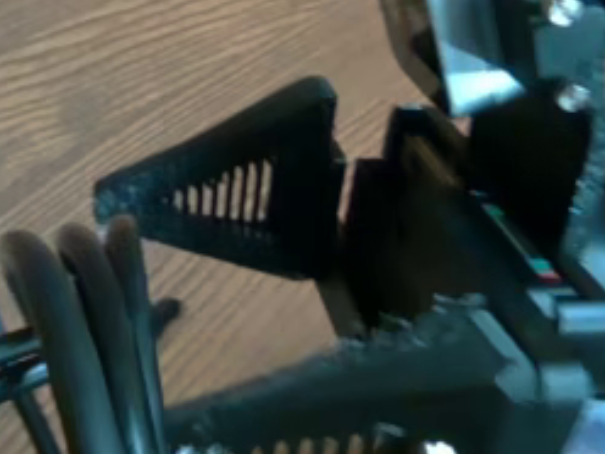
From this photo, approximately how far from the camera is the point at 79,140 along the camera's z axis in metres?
0.48

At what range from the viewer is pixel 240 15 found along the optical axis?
62.7 cm

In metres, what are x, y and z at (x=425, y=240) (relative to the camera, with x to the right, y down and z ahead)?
(0.027, 0.003, 0.190)

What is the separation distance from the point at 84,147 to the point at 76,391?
1.408 feet

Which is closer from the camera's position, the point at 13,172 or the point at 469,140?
the point at 469,140

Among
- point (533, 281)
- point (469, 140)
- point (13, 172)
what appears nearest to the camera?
point (533, 281)

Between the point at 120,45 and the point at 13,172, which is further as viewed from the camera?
the point at 120,45

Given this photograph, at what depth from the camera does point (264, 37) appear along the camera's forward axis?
63.8 centimetres

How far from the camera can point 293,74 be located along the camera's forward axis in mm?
651

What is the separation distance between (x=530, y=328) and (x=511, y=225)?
0.04m

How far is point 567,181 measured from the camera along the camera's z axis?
18.0cm

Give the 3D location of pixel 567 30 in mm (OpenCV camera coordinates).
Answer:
(47, -36, 153)

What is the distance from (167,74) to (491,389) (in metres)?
0.45

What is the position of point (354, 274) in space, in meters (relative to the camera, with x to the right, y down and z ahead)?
(0.015, 0.015, 0.250)

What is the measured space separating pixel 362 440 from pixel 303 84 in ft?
0.38

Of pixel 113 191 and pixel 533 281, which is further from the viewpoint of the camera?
pixel 113 191

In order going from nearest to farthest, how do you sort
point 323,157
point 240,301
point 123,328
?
point 123,328
point 323,157
point 240,301

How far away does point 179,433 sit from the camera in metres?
0.15

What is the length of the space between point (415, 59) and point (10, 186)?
0.32 metres

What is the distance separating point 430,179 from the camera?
0.20 m

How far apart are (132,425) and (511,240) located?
0.12 meters

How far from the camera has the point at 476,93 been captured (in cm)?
17.3

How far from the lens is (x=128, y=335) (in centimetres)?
8.1
